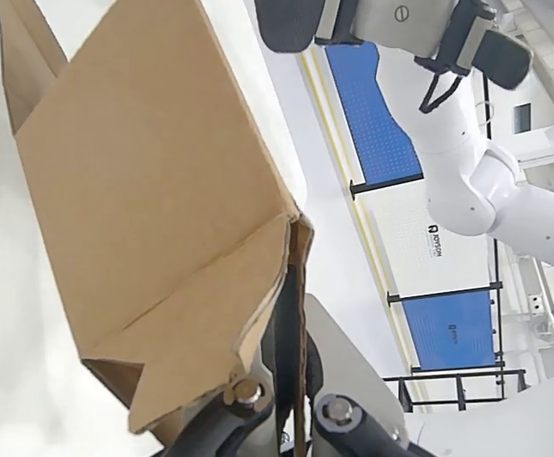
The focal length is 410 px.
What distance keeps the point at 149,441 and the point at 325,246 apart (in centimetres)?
251.1

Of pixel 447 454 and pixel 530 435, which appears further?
pixel 447 454

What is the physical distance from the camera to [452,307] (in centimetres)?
374.1

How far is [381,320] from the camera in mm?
3798

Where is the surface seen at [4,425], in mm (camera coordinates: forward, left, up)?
(202, 143, -101)

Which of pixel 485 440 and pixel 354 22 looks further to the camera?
pixel 485 440

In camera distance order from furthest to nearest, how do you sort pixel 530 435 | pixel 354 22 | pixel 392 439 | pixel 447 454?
pixel 447 454 → pixel 530 435 → pixel 354 22 → pixel 392 439

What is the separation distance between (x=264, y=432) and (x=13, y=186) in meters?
0.23

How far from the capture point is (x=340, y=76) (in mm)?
3257

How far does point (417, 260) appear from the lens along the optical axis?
3.74m

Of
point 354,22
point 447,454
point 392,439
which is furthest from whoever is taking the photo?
point 447,454

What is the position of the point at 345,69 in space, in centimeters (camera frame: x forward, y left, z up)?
(321.2, -50.7, 115.7)

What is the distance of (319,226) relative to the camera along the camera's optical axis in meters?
2.75

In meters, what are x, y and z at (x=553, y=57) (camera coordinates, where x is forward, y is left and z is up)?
(5.515, -3.630, 2.263)

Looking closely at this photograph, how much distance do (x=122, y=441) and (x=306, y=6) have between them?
297 mm

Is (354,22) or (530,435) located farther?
(530,435)

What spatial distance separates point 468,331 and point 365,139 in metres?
2.05

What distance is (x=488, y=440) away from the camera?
426 mm

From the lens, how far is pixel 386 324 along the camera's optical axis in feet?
12.98

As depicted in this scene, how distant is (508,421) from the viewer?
1.412ft

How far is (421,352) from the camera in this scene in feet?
13.21

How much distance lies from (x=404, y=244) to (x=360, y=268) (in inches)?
21.22

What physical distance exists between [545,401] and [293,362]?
17.87 inches
